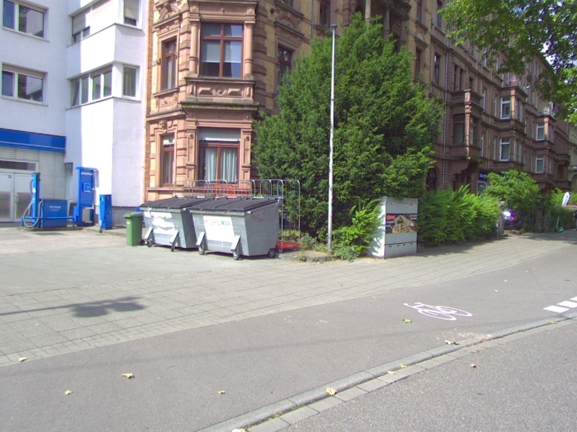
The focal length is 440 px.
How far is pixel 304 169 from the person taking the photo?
11.6 metres

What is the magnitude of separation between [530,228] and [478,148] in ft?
23.2

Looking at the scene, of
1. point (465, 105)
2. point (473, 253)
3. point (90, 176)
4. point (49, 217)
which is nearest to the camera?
point (473, 253)

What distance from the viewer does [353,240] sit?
38.3ft

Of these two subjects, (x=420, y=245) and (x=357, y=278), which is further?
(x=420, y=245)

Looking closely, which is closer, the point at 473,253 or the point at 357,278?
the point at 357,278

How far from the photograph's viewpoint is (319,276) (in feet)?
28.4

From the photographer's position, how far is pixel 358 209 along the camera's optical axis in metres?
12.1

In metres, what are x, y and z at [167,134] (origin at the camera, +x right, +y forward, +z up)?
(-4.85, 17.40, 3.14)

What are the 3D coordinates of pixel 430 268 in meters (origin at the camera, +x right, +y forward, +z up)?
(3.28, 10.60, -1.17)

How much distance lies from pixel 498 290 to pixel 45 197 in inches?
731

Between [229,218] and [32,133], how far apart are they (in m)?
13.3

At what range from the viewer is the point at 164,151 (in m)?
17.7

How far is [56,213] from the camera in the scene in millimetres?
16553

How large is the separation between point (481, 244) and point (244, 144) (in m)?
9.44

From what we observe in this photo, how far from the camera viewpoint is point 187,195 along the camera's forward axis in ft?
42.7

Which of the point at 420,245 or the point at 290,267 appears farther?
the point at 420,245

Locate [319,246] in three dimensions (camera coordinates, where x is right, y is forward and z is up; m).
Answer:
(0.79, 11.71, -0.76)

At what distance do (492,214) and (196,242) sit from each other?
13871 mm

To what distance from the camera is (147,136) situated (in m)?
17.8

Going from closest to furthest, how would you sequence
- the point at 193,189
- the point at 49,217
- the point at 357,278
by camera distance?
1. the point at 357,278
2. the point at 193,189
3. the point at 49,217

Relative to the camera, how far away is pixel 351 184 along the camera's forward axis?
11397mm

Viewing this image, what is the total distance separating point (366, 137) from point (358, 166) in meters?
0.80
